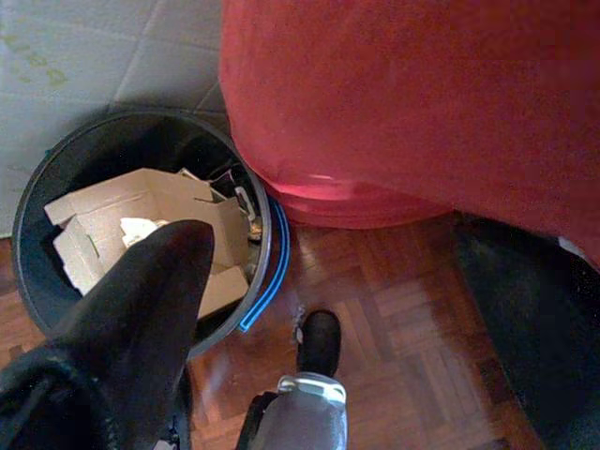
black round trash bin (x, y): (56,169)
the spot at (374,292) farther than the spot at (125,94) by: 20.3 cm.
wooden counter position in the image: Not in this picture.
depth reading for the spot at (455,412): 62.2 cm.
